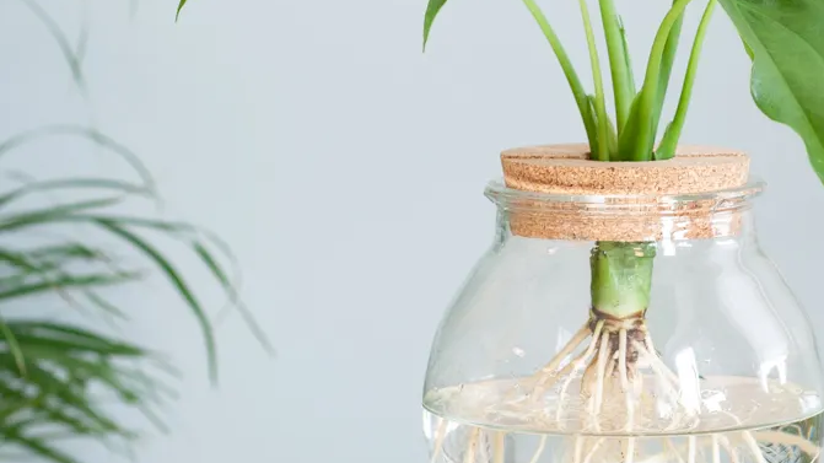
Q: Give me a length estimate for the cork stopper. Use mm. No need to be exact.
A: 105
Q: how far between the round glass vessel at (624, 378) and the cork stopper at (623, 193)
Use mm. No need to be exact.
A: 79
